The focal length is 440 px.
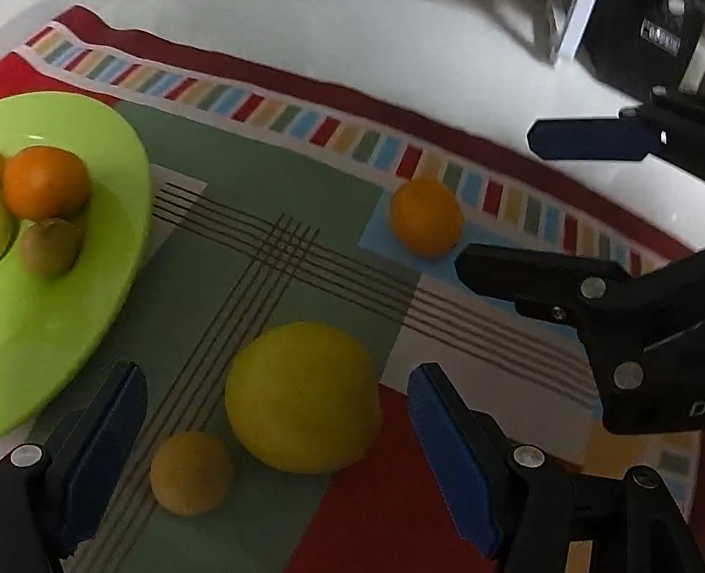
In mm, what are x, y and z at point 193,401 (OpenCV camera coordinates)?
(-59, 44, 155)

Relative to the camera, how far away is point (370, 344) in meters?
0.18

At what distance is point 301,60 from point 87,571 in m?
0.31

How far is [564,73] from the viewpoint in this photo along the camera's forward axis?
0.32m

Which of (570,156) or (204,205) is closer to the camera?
(570,156)

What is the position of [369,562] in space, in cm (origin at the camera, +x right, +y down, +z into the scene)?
(1.0, 9.8, 13.6)

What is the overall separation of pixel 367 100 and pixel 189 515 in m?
0.24

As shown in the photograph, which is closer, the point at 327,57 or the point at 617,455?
the point at 617,455

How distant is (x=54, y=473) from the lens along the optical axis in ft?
0.21

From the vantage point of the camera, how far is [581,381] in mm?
181

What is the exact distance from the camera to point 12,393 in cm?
12.6

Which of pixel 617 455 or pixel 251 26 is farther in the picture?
pixel 251 26

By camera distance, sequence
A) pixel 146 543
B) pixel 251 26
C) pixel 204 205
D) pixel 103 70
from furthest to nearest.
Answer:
pixel 251 26 → pixel 103 70 → pixel 204 205 → pixel 146 543

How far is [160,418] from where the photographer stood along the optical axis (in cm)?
14.9

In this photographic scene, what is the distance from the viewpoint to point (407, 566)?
0.447ft

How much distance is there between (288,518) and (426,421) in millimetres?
71

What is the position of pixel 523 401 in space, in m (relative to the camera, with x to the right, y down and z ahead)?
(0.073, 0.049, 0.174)

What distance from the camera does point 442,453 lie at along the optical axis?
94 mm

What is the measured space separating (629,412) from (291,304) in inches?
5.30

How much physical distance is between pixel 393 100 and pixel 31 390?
250 millimetres

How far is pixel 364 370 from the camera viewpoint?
130 mm

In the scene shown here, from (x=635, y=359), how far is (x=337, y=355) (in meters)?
0.08

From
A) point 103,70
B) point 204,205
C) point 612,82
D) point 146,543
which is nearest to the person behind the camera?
point 146,543
